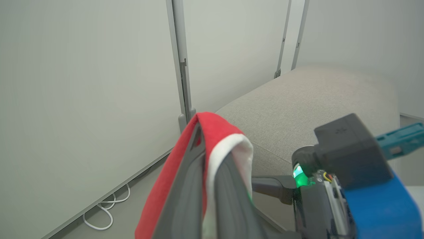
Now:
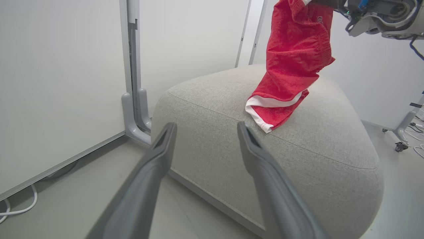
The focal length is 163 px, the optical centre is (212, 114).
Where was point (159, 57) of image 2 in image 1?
[204, 81]
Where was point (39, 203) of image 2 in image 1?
[131, 195]
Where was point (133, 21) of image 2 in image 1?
[183, 60]
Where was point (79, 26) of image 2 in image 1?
[148, 77]
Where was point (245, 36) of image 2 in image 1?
[287, 37]
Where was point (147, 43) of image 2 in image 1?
[194, 73]
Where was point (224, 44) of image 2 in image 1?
[263, 50]
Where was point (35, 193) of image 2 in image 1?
[129, 188]
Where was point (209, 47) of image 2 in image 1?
[248, 59]
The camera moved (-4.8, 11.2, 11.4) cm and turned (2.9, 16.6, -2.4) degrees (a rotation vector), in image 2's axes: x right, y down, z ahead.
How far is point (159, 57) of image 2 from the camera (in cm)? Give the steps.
Match in image 1: (204, 81)
Lens distortion: small
Without the rotation = (204, 81) rotated by (-2.9, -16.6, 2.4) degrees = (156, 87)
Shift in y = 87 - 57 = 30 px
Pixels from centre = 87 - 114 = -27 px
Depth = (focal length * move down - pixels from centre * move ahead) / shift = (163 * 11.2 - (-27) * 11.4) / 30 = (1825.6 - (-307.8)) / 30 = 2133.4 / 30 = 71.1 cm
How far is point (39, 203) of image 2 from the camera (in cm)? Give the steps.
Match in image 1: (131, 195)
Lens distortion: too large to triangulate
Estimated depth ~ 44.3 cm
